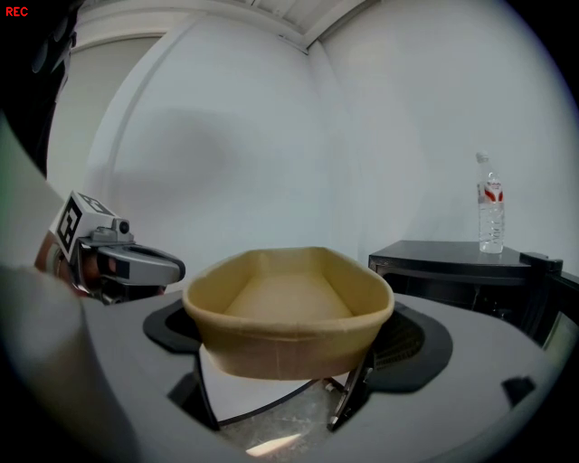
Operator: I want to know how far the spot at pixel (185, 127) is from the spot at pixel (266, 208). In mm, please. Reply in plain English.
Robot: Straight-line distance, the spot at pixel (185, 127) to the spot at pixel (266, 208): 413 millimeters.
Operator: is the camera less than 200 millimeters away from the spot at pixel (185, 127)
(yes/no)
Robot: no
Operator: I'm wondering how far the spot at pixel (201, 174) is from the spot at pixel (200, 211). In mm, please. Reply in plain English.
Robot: The straight-line distance between the spot at pixel (200, 211) and the spot at pixel (201, 174) is 117 millimeters.
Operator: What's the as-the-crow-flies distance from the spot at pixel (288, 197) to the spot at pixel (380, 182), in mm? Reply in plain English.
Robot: Measured point to point, the spot at pixel (288, 197) and the spot at pixel (380, 182) are 429 millimeters apart.
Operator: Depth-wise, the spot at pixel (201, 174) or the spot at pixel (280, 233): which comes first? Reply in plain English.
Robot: Between the spot at pixel (201, 174) and the spot at pixel (280, 233), the one more in the foreground is the spot at pixel (201, 174).
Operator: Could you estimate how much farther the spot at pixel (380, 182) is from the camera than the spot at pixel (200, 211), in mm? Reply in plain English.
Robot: Relative to the camera, the spot at pixel (380, 182) is deeper than the spot at pixel (200, 211) by 166 millimeters.
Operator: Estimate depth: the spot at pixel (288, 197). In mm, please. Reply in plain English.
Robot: As far as I can tell, the spot at pixel (288, 197) is 555 millimeters from the camera.
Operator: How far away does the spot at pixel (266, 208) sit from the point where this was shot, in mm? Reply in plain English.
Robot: Along the camera's viewing axis, the spot at pixel (266, 208) is 502 millimeters out.
